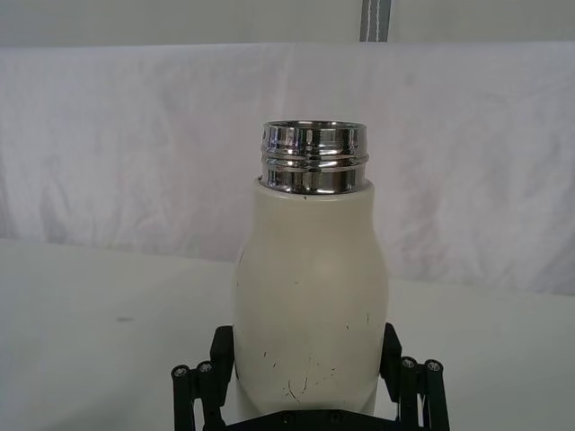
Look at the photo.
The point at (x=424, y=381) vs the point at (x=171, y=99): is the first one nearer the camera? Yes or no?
yes
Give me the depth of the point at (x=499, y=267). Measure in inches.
roughly 20.6 inches
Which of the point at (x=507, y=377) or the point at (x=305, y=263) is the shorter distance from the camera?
the point at (x=305, y=263)
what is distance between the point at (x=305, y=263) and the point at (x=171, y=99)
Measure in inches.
roughly 19.3 inches
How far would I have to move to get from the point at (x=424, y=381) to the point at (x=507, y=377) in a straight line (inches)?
roughly 9.1 inches
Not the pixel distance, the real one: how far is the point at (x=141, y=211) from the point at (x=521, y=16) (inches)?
roughly 29.3 inches
